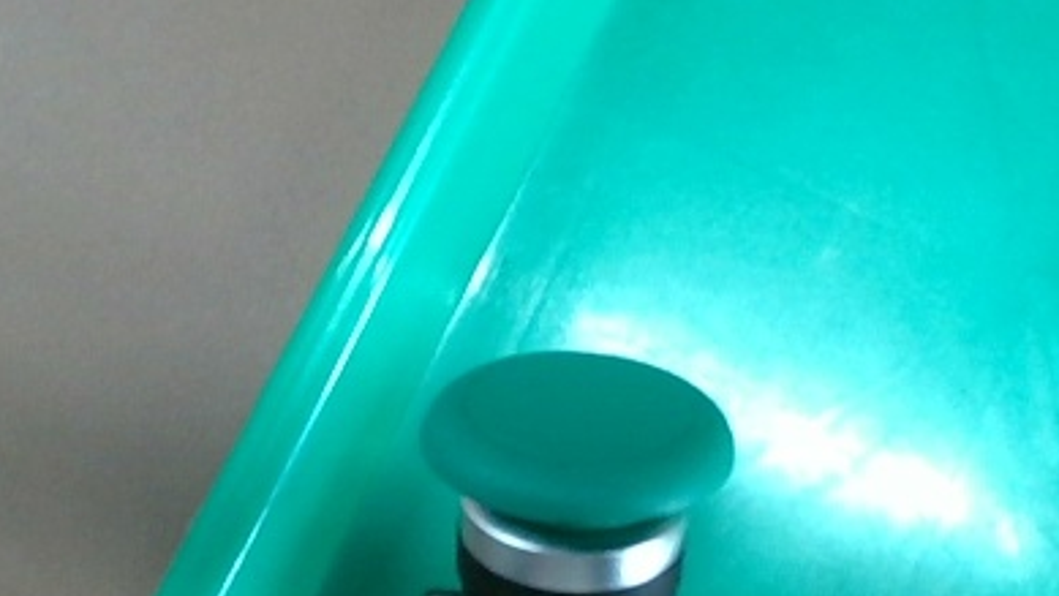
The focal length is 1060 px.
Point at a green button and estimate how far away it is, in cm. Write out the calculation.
Pixel: (592, 442)
Opposite edges: (423, 440), (730, 440)
Size in the image = 730 − 423 = 307 px
Real size ≈ 4.2 cm
Depth = focal length × real size / size in the image = 1060 × 4.2 / 307 = 14.5 cm
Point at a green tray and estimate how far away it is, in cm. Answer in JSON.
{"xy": [967, 66], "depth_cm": 22.4}
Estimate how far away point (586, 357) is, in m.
0.160
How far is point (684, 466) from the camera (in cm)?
13.7
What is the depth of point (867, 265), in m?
0.218
